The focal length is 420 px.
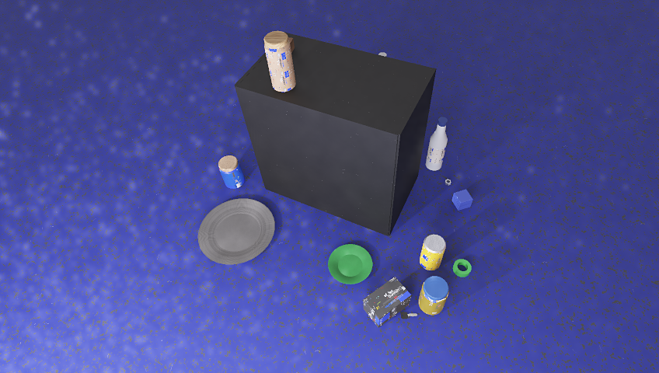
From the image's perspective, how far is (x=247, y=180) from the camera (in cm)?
160.5

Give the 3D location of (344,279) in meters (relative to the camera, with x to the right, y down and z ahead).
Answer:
(0.048, 0.292, 1.321)

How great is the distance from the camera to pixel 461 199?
1.437 m

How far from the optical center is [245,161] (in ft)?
5.469

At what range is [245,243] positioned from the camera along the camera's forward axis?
1.431 meters

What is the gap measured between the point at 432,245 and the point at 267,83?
26.54 inches

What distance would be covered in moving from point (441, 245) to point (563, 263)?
0.417m

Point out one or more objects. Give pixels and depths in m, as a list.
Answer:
- jar (433, 295): 1.158 m
- box (386, 301): 1.204 m
- can (432, 252): 1.241 m
- plate (350, 263): 1.361 m

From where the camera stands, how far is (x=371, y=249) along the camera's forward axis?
4.572 feet

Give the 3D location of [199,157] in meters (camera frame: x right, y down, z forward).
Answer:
(-0.525, -0.118, 1.695)

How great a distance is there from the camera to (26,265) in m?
1.435

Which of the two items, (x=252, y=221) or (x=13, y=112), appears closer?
(x=252, y=221)

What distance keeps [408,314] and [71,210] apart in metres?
1.271

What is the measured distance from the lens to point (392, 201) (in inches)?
49.74

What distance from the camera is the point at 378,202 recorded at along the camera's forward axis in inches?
51.04

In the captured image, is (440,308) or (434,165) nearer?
(440,308)

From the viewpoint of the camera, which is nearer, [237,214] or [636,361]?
[636,361]

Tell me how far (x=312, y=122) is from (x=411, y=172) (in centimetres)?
42.4
